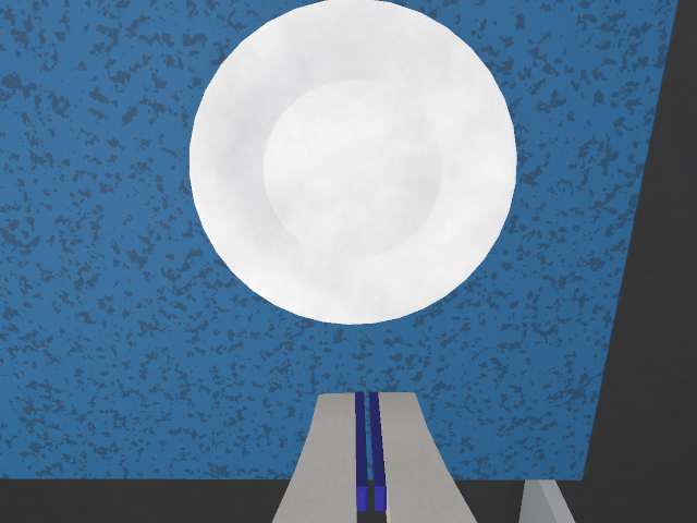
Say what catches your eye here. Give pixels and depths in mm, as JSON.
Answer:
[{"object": "plate", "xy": [353, 161], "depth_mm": 365}]

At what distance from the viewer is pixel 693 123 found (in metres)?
1.14

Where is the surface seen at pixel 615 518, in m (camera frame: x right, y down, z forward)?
(0.783, 0.751, 1.548)

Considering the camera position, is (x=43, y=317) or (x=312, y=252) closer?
(x=312, y=252)

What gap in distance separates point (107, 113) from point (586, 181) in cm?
33.5

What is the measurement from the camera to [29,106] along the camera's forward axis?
0.36m

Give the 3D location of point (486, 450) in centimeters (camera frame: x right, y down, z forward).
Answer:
(12.0, 16.4, 45.9)

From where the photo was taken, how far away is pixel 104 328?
0.42 metres

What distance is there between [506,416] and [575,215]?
0.18 m

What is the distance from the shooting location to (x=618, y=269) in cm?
39.7

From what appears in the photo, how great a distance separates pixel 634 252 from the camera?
1.25 meters

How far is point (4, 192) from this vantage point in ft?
1.24

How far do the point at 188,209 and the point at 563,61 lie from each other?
0.901ft

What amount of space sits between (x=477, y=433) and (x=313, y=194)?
0.25m

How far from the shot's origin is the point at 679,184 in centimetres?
119.0

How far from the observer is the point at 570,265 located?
0.40m

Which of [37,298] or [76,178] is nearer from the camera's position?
[76,178]

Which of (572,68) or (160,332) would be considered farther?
(160,332)
